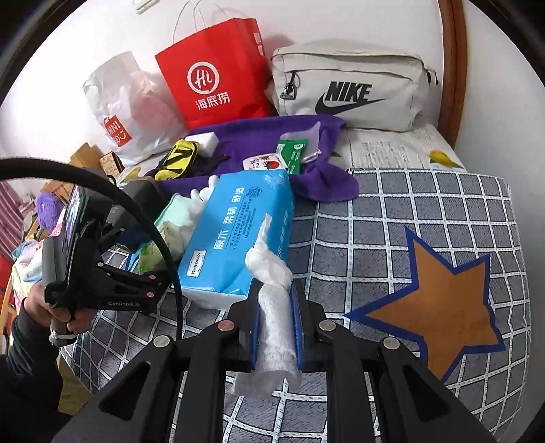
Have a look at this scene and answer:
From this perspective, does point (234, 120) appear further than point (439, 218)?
Yes

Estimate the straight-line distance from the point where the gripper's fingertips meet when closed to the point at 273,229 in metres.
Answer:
0.070

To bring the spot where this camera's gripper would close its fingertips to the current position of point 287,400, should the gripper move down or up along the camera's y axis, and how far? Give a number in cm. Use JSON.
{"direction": "down", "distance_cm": 10.3}

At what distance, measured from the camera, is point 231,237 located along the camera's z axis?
183 millimetres

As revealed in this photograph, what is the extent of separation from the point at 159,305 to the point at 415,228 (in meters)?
0.323

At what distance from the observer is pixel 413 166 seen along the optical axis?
27.4cm

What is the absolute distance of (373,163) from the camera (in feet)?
0.977

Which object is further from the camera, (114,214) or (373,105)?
(373,105)

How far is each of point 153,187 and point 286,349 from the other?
33.8 cm

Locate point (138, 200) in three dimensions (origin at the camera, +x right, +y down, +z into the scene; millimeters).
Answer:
(-223, -50, 283)

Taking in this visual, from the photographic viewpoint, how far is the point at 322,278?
7.97 inches

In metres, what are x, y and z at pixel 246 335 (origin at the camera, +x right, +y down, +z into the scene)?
(-0.011, 0.039, 0.072)

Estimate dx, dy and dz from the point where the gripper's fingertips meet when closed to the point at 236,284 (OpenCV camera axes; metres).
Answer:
(-0.032, 0.004, 0.028)

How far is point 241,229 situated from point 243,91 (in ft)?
1.177

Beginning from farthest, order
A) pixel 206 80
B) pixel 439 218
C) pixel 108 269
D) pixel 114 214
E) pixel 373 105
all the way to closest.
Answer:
pixel 206 80 > pixel 373 105 > pixel 114 214 > pixel 439 218 > pixel 108 269

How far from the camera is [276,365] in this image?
0.070m

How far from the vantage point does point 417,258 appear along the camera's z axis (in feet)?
0.625

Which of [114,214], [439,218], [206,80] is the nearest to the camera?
[439,218]

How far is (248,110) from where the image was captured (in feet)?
1.364

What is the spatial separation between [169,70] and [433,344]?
0.668 meters

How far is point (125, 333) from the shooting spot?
20.0 centimetres

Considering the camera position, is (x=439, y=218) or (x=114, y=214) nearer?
(x=439, y=218)

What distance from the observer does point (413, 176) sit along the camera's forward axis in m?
0.240

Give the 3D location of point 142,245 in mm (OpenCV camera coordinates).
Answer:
(-219, 21, 290)

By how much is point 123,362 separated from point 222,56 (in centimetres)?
55.4

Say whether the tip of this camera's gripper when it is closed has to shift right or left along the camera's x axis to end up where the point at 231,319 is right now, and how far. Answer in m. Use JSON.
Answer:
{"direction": "left", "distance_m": 0.021}

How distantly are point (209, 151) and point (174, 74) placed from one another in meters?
0.243
